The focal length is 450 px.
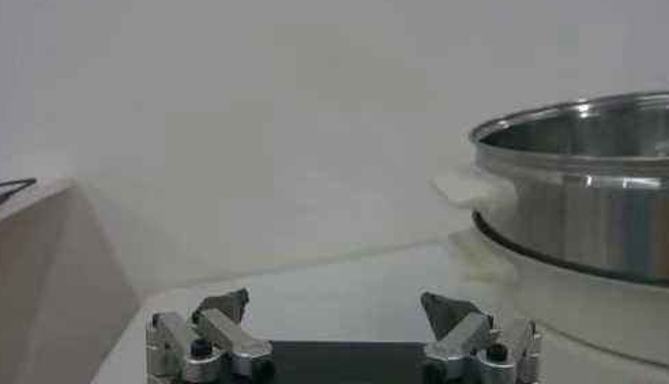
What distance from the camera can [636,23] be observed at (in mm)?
658

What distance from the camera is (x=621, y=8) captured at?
2.139 feet

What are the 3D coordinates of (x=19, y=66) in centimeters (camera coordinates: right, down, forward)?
(-45.1, -18.0, 62.0)

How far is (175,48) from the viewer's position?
0.628 metres

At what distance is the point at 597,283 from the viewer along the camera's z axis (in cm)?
28.2

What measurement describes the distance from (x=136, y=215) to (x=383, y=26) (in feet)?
1.532

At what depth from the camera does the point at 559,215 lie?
0.954 ft

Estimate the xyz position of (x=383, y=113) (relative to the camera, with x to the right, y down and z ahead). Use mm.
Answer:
(72, -116, 669)

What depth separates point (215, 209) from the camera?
68.9 cm

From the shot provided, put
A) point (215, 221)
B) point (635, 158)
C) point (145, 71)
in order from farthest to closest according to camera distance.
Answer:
point (215, 221)
point (145, 71)
point (635, 158)

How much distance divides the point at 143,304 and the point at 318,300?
1.029 ft

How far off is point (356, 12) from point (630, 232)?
1.582 feet

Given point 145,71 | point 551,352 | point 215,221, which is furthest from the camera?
point 215,221

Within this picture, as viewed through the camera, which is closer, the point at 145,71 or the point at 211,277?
the point at 145,71

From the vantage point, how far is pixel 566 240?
29.2 centimetres

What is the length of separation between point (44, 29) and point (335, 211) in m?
0.494

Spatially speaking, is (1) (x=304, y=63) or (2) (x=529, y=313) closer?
(2) (x=529, y=313)

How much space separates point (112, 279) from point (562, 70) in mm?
766

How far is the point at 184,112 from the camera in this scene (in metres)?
0.650

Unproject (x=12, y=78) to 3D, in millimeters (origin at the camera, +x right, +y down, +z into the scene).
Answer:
(-464, -164, 623)

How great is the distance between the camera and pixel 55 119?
2.102ft

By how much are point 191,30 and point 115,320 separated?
18.91 inches
